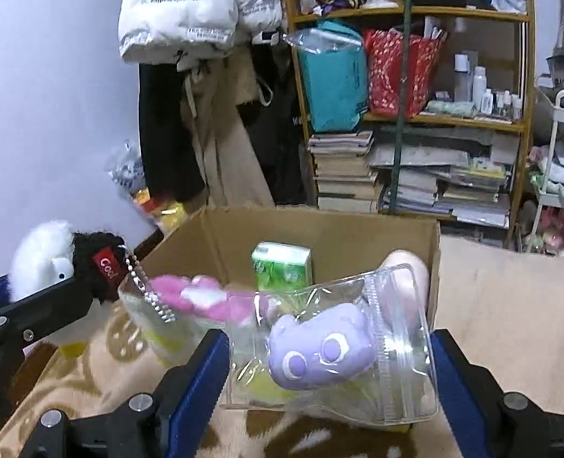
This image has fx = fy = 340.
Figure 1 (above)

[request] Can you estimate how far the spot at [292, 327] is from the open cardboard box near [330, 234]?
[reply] approx. 198 millimetres
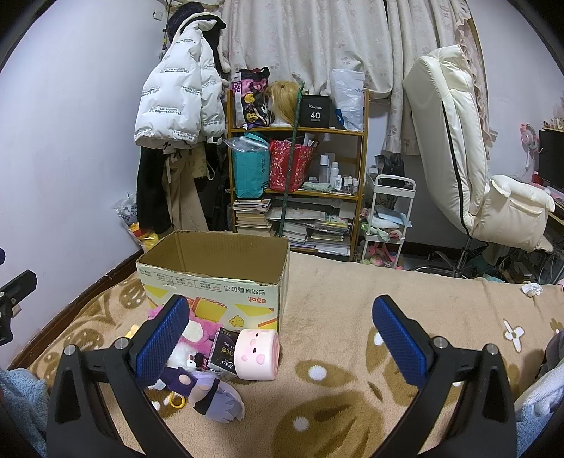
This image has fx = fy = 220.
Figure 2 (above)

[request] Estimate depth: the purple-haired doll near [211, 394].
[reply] approx. 180 millimetres
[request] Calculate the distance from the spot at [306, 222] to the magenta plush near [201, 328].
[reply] approx. 935 millimetres
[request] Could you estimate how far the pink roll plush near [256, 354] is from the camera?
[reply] approx. 244 millimetres
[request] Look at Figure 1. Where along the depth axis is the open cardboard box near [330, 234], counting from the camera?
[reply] approx. 310 millimetres
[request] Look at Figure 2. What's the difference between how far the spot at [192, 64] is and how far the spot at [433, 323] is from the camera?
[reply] approx. 360 millimetres
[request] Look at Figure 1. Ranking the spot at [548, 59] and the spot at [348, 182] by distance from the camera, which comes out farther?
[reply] the spot at [348, 182]
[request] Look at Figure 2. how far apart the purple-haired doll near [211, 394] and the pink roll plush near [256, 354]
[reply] approx. 82 millimetres
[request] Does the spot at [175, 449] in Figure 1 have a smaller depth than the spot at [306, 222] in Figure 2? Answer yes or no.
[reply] yes
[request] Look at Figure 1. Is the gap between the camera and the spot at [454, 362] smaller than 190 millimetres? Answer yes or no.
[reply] yes
